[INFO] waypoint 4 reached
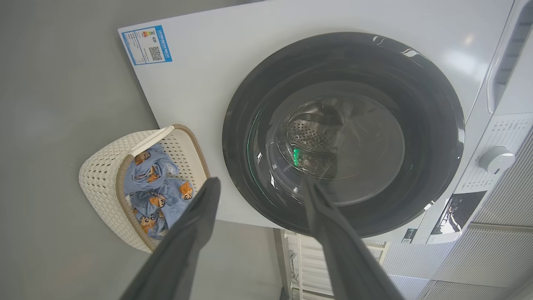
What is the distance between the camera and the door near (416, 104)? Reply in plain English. The door near (416, 104) lies at roughly 33.2 cm from the camera.
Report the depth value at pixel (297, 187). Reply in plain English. The depth at pixel (297, 187) is 52.5 cm.
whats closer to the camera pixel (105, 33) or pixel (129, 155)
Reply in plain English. Between pixel (105, 33) and pixel (129, 155), the one closer to the camera is pixel (129, 155).
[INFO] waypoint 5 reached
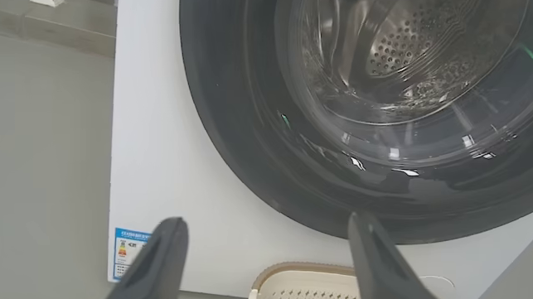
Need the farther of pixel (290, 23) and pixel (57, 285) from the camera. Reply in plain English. Measured from the camera, the farther of pixel (290, 23) and pixel (57, 285) is pixel (57, 285).
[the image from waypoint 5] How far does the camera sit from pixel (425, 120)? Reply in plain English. Looking through the camera, pixel (425, 120) is about 47.8 cm away.
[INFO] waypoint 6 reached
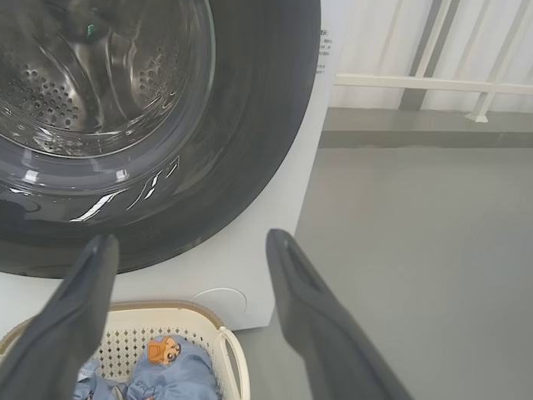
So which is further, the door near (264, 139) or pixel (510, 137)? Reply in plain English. Of the door near (264, 139) and pixel (510, 137), the one farther from the camera is pixel (510, 137).
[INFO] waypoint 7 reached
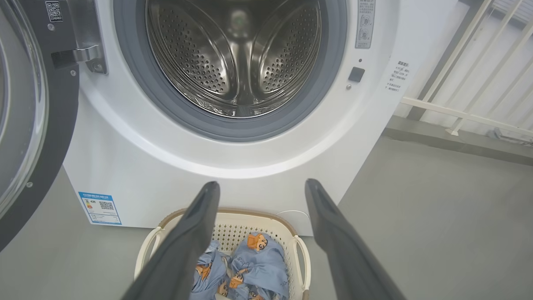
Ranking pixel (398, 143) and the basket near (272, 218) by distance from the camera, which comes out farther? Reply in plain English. Ranking pixel (398, 143) and the basket near (272, 218) by depth, the farther comes out as pixel (398, 143).
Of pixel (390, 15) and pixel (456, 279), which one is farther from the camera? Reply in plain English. Out of pixel (456, 279) and pixel (390, 15), the one further from the camera is pixel (456, 279).
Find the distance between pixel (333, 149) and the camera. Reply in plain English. The depth of pixel (333, 149) is 41.5 cm.
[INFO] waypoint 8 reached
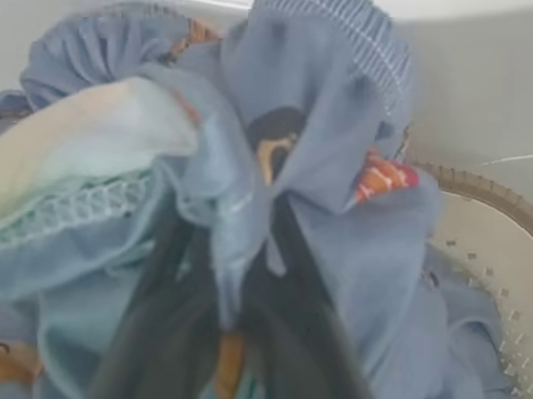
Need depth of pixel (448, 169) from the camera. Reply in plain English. In this image, the depth of pixel (448, 169) is roughly 31.8 cm.
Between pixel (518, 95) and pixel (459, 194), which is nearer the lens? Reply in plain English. Of pixel (459, 194) and pixel (518, 95), the camera is closer to pixel (518, 95).
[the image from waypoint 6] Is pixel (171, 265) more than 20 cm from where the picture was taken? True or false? true
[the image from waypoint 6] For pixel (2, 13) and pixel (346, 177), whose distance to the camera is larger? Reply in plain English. Between pixel (2, 13) and pixel (346, 177), the greater distance from the camera belongs to pixel (346, 177).
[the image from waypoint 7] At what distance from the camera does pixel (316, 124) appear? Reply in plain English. Pixel (316, 124) lies at roughly 39.4 cm from the camera.
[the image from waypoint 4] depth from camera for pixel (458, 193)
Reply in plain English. Measured from the camera, pixel (458, 193) is 42.1 cm away.
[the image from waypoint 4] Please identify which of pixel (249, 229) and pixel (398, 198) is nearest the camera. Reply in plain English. For pixel (249, 229) versus pixel (398, 198), closer to the camera is pixel (398, 198).
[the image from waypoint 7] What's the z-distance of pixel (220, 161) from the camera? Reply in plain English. The depth at pixel (220, 161) is 42.5 cm.
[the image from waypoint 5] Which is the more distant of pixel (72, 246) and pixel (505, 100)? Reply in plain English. Comparing pixel (505, 100) and pixel (72, 246), the more distant object is pixel (72, 246).
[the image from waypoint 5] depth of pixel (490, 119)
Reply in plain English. Pixel (490, 119) appears at a camera distance of 45.4 cm.
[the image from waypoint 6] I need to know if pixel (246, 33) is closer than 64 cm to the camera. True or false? true
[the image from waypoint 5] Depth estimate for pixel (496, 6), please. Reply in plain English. The camera sees pixel (496, 6) at a depth of 40.6 cm.
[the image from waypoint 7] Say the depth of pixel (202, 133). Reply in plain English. The z-distance from the camera to pixel (202, 133) is 38.3 cm.
